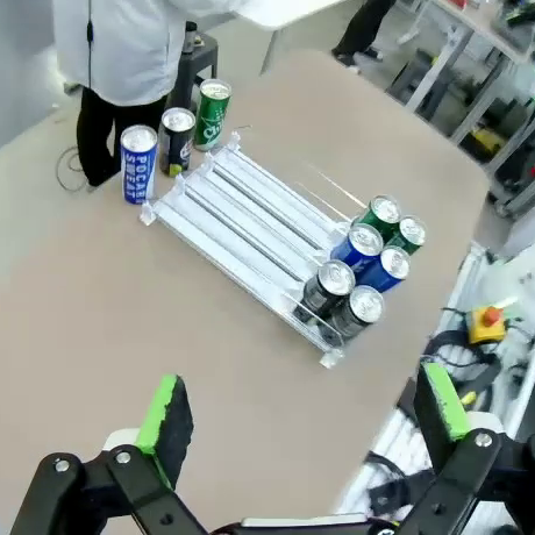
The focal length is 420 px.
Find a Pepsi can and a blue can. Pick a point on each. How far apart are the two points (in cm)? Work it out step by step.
Pepsi can: at (389, 270), depth ≈ 56.0 cm
Blue can: at (137, 138), depth ≈ 56.5 cm
Gap across the image ≈ 39.7 cm
Depth gap = 56.5 - 56.0 = 0.5 cm
Straight-line distance = √(gap across the image² + depth gap²) = √(39.7² + 0.5²) = 39.7 cm
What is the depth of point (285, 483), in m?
0.53
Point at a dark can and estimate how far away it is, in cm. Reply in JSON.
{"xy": [179, 121], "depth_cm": 61.9}
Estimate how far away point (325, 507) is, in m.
0.52
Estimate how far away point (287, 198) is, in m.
0.75
